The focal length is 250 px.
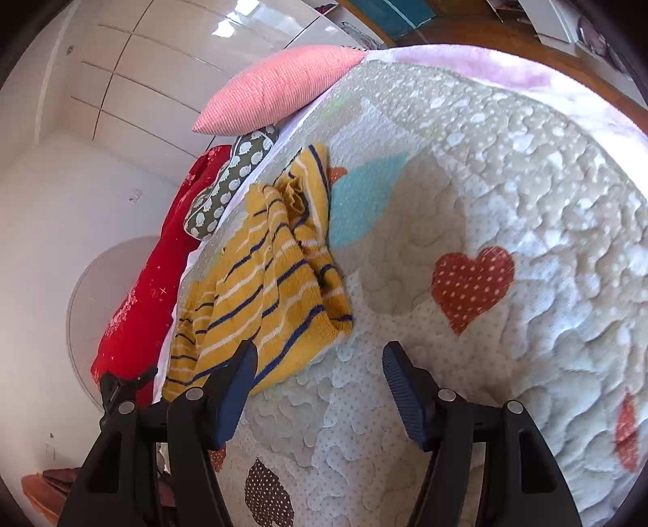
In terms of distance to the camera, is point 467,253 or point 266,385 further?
point 266,385

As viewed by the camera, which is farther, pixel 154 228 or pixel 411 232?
pixel 154 228

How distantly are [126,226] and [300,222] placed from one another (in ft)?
7.029

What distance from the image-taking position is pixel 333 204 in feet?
0.731

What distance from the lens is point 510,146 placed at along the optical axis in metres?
0.100

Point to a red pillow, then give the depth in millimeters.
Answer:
(162, 268), 797 millimeters

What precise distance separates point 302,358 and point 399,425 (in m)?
0.072

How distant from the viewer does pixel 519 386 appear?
0.068m

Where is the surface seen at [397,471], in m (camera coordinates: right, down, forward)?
(0.038, 0.092, 0.089)

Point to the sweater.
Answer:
(267, 284)

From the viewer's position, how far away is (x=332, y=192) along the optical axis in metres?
0.235

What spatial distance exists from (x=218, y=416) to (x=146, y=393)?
99.6 cm

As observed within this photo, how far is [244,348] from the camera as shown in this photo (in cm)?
10.5

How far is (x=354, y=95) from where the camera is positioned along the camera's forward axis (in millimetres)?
301

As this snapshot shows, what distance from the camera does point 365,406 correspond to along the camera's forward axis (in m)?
0.122

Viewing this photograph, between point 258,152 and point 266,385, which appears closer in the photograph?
point 266,385

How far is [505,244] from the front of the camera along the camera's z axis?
9.4cm

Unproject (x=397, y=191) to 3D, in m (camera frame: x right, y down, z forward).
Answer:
(0.055, -0.062, 0.163)

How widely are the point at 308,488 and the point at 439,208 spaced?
7.62 inches
